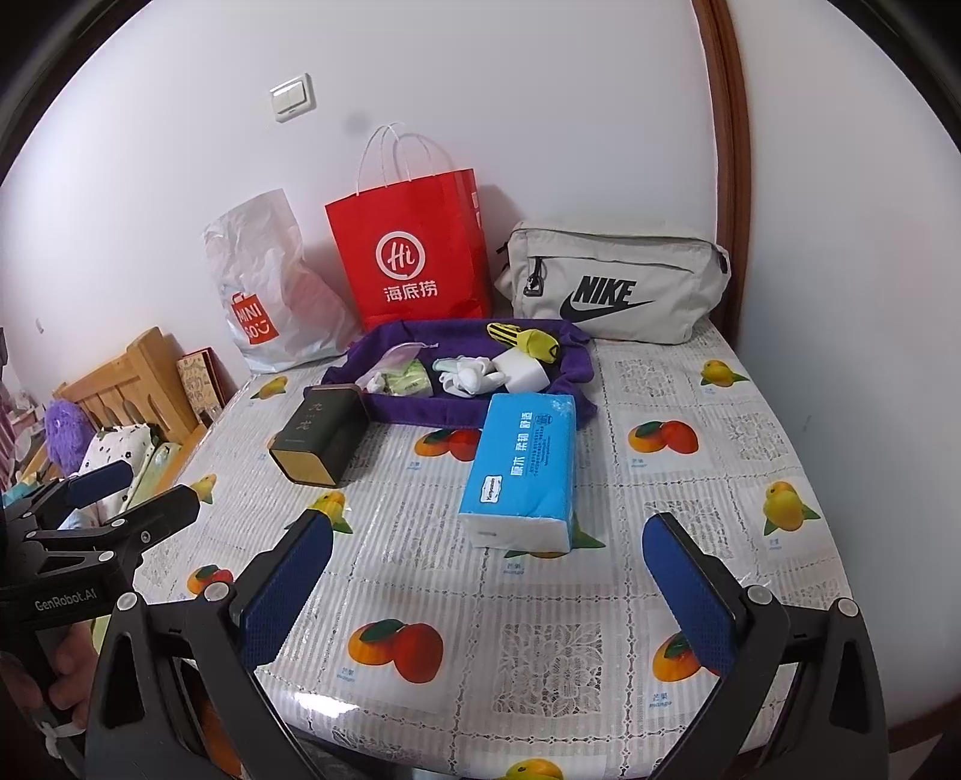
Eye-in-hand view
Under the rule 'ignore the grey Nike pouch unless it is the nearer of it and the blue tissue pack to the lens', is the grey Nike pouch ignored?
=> Yes
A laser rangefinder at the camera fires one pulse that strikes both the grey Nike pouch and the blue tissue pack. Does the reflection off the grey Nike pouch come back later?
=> Yes
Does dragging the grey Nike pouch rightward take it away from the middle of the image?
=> Yes
